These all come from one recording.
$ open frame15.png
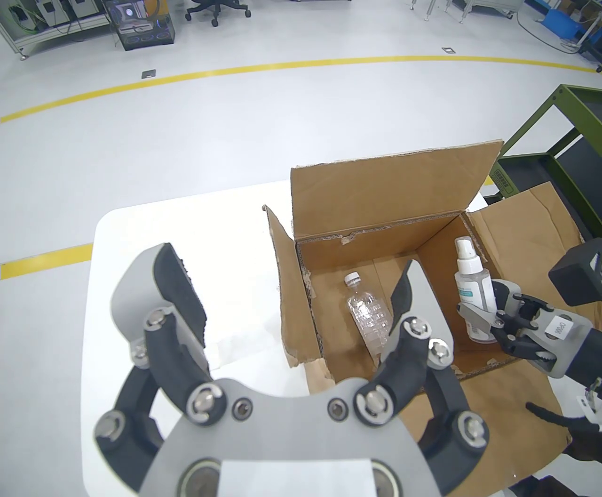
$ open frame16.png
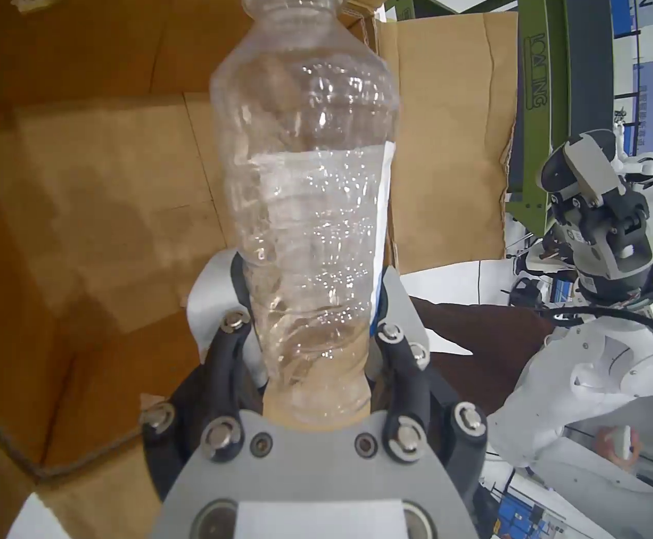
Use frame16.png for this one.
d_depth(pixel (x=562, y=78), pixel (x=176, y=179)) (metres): 0.29
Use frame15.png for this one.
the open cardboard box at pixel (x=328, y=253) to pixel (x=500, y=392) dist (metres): 0.31
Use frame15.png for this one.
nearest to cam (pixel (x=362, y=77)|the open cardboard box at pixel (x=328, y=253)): open cardboard box at pixel (x=328, y=253)
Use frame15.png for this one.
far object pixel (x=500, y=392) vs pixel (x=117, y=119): pixel (x=117, y=119)
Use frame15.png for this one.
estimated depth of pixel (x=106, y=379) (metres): 0.39
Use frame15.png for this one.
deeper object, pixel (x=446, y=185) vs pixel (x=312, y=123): pixel (x=312, y=123)
